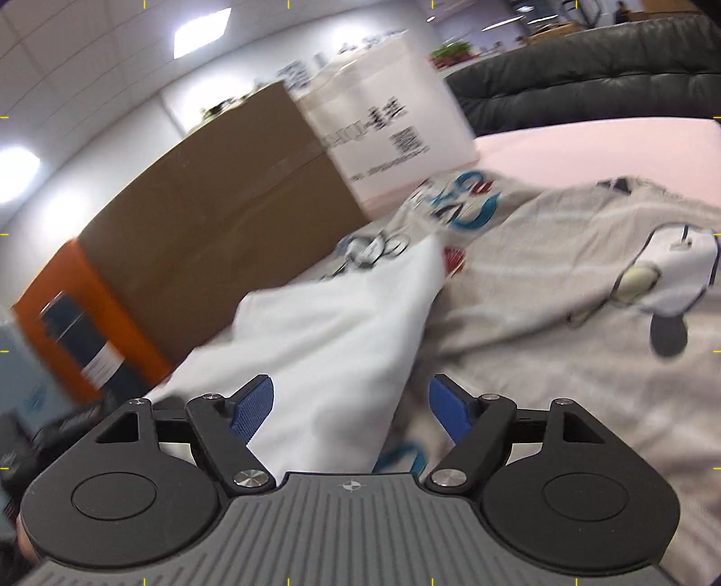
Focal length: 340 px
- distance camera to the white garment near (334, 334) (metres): 0.214
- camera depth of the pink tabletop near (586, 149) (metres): 0.344
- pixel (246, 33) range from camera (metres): 2.843
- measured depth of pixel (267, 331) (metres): 0.312
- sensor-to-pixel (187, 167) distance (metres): 0.414
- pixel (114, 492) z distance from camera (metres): 0.044
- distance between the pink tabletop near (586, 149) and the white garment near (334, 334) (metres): 0.424
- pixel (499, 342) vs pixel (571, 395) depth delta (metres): 0.051
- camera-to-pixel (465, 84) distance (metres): 1.415
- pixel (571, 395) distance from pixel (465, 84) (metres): 1.805
